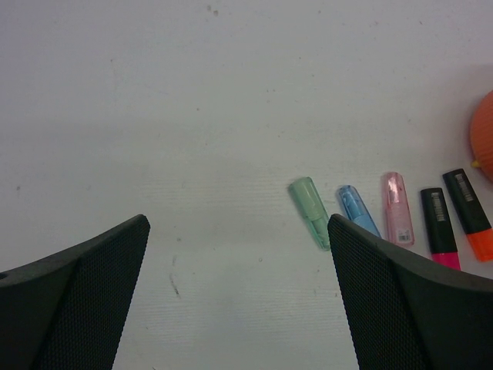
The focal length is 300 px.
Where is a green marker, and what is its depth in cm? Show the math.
Pixel: (305, 196)
Endpoints: (304, 219), (324, 209)
Apparent span = √((324 - 304)² + (219 - 209)²) = 22 px
Actual span ≈ 2.5 cm
Distance = focal length × actual span / apparent span = 300 × 2.5 / 22 = 34.1 cm
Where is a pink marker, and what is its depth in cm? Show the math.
Pixel: (399, 233)
Endpoints: (385, 211), (408, 208)
Apparent span = √((408 - 385)² + (211 - 208)²) = 23 px
Actual span ≈ 2.5 cm
Distance = focal length × actual span / apparent span = 300 × 2.5 / 23 = 32.6 cm
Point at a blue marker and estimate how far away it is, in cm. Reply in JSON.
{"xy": [355, 208], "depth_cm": 33.4}
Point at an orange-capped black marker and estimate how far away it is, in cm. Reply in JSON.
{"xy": [474, 223], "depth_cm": 33.2}
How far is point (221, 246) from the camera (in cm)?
33.3
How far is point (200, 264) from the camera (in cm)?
32.9
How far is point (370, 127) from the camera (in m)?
0.362
